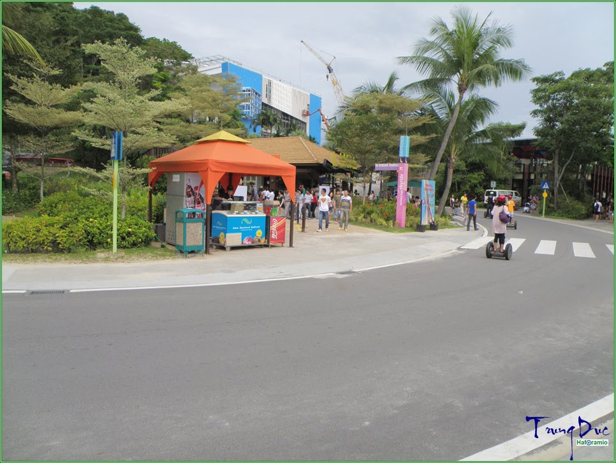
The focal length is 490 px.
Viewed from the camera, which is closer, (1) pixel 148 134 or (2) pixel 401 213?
(1) pixel 148 134

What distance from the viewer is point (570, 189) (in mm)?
44688

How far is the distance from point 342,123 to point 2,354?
85.6ft

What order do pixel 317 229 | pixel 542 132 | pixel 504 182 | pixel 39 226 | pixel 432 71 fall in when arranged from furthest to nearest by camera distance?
pixel 504 182 > pixel 542 132 > pixel 432 71 > pixel 317 229 > pixel 39 226

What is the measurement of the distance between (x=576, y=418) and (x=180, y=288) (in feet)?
22.6

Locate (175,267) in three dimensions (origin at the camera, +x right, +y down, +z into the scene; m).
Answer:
(-3.12, 0.84, 11.43)

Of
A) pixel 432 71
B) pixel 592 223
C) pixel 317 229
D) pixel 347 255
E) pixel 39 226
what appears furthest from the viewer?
pixel 592 223

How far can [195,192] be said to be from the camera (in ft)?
48.5

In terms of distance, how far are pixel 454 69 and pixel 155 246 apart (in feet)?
62.3

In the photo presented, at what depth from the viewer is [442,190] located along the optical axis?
2229 inches

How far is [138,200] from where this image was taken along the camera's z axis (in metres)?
20.8

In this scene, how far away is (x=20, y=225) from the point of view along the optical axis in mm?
11836

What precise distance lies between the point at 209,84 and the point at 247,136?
1490 centimetres

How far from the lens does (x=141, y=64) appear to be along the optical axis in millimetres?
14445

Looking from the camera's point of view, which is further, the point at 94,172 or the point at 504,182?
the point at 504,182

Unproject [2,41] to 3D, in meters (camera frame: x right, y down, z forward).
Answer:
(-9.01, -5.60, 14.40)

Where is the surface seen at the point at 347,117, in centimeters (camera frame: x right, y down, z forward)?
(251, -716, 3067)

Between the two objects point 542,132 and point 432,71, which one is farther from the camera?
point 542,132

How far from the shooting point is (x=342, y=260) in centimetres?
1350

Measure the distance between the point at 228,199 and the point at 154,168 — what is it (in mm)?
2639

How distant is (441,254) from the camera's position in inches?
618

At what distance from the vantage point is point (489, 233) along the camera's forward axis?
2353 cm

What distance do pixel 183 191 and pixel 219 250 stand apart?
2.02 m
